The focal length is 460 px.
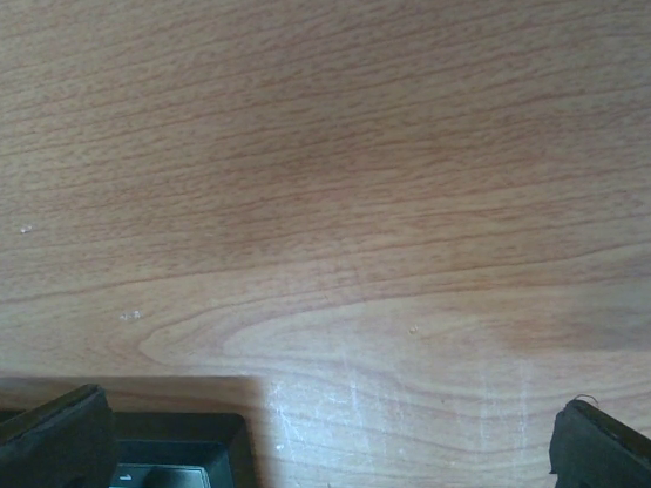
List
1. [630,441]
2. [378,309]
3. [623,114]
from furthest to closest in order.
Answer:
[378,309] > [623,114] > [630,441]

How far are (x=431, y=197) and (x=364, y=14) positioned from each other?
4.3 cm

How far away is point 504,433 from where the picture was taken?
0.384 ft

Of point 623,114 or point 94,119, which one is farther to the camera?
point 94,119

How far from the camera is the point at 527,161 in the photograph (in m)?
0.101

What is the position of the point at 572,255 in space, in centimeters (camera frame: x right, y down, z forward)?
(5.7, 0.3, 10.4)

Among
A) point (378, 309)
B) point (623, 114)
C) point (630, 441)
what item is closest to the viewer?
point (630, 441)

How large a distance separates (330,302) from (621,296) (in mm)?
68

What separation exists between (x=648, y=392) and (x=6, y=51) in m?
0.181

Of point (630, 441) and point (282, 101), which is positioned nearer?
point (630, 441)

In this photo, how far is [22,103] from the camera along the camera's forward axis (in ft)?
0.397

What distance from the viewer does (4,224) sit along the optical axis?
0.131 m

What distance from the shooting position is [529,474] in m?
0.118

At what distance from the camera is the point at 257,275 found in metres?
0.120

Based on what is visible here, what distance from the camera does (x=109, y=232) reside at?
125 mm

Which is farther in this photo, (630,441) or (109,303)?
(109,303)

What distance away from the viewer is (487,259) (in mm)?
108

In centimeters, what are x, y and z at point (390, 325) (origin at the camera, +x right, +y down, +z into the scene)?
(1.6, 2.1, 11.6)

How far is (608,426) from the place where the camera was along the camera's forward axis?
0.238 ft

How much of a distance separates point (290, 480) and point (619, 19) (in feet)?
0.461

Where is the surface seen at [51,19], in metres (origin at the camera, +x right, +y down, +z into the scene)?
(-0.067, -0.055, 0.114)

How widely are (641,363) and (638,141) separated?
52 millimetres

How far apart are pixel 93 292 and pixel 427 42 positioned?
11.0 centimetres
